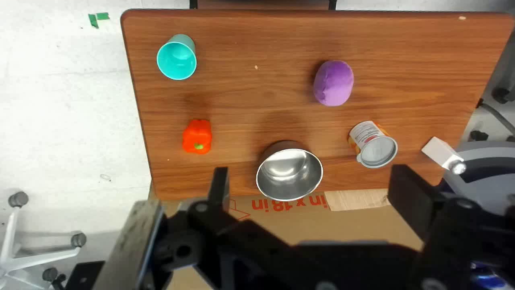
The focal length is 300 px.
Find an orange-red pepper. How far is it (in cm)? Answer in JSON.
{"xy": [197, 137], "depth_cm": 46.0}
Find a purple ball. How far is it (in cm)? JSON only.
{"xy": [334, 83], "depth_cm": 40.9}
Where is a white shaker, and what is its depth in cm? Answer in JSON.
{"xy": [440, 152], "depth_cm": 56.6}
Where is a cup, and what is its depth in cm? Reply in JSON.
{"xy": [176, 60], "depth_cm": 38.6}
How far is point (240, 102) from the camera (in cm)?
48.5
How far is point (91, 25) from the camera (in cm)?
110.6
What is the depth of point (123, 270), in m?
0.082
